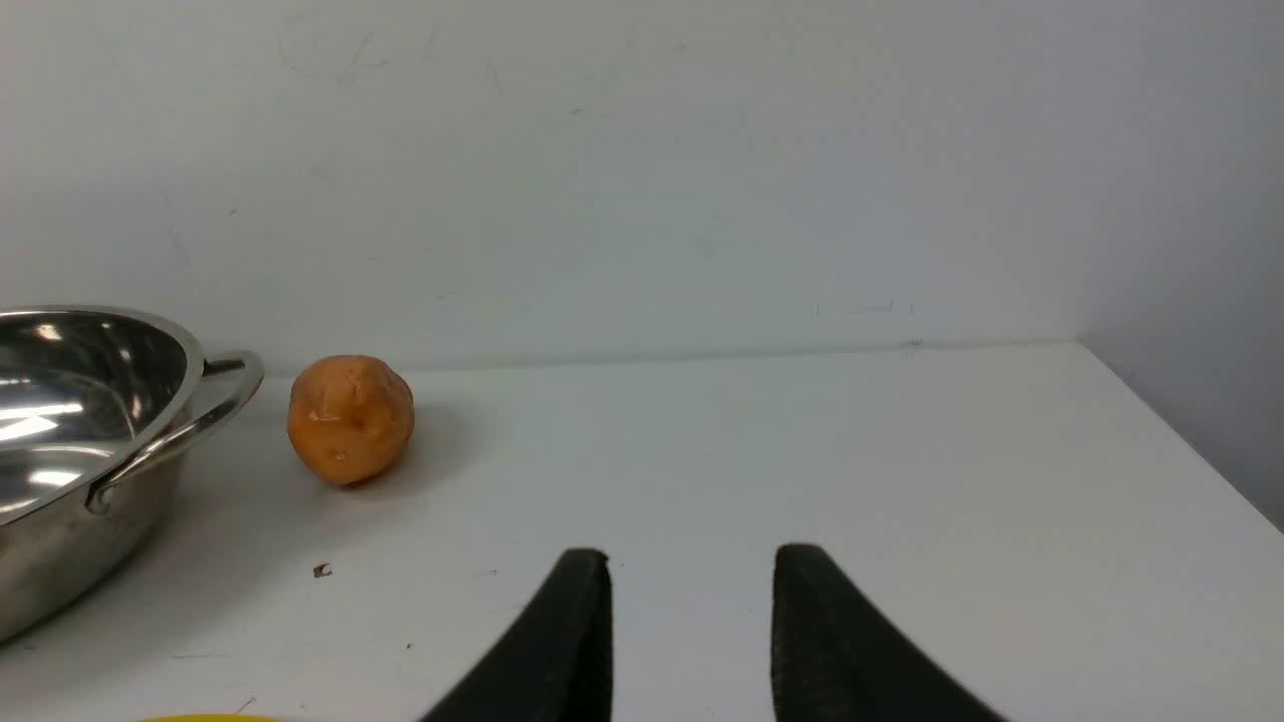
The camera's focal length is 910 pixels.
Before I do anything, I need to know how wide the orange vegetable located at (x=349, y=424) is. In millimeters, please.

My estimate is 60 mm.

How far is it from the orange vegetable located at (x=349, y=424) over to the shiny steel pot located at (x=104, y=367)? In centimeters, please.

The distance is about 16.5 cm.

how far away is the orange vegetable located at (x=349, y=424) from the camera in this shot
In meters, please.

Its depth is about 0.446 m.

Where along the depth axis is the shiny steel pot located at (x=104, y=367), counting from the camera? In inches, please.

It's roughly 19.7 in from the lens.

